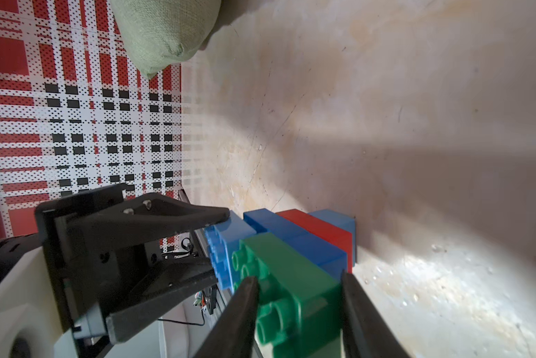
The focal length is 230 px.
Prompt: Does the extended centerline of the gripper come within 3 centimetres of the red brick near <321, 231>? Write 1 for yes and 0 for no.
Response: 1

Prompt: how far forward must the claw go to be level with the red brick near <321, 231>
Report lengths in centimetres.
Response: 4.5 centimetres forward.

